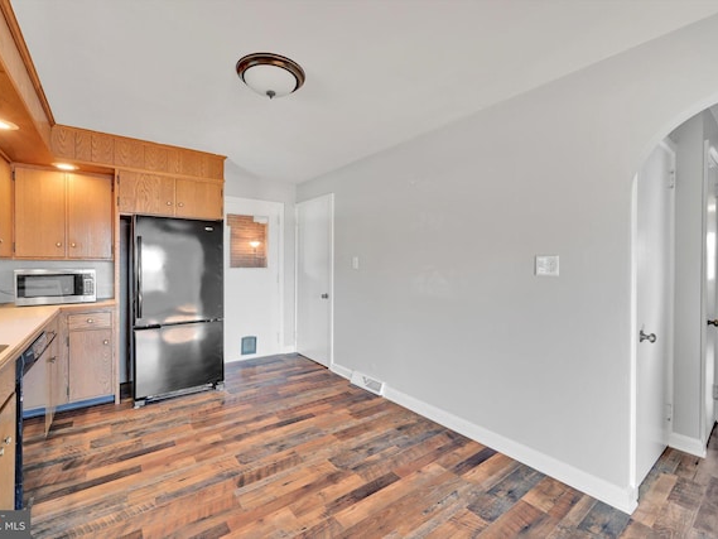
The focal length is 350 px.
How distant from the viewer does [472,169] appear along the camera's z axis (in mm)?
2628

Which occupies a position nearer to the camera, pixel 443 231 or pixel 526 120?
pixel 526 120

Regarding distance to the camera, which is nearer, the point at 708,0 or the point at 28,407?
the point at 708,0

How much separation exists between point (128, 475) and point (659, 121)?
3.55m

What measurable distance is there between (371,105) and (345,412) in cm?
249

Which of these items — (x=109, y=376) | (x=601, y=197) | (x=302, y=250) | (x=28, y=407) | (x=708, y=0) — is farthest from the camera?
(x=302, y=250)

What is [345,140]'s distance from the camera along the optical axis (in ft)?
10.5

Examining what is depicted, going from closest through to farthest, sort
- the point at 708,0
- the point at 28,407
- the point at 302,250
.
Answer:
1. the point at 708,0
2. the point at 28,407
3. the point at 302,250

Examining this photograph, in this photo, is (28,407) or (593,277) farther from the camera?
(28,407)

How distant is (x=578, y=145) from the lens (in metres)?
2.08

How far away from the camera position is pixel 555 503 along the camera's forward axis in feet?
6.40

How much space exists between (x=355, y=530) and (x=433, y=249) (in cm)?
199

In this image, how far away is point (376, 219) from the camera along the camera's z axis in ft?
11.5

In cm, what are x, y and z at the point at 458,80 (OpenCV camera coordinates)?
(61, -117, 217)

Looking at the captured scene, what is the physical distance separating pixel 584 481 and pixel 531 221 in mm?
1560

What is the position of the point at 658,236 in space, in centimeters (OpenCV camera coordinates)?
(190, -21, 229)

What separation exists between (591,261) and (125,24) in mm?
2733

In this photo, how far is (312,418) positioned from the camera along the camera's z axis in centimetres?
290

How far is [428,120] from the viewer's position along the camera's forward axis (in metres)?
2.75

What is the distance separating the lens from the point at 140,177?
321 centimetres

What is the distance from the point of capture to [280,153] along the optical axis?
11.6ft

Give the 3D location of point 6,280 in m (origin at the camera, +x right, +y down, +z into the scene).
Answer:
(-3.15, 0.10, 3.00)

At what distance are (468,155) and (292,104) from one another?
136 cm
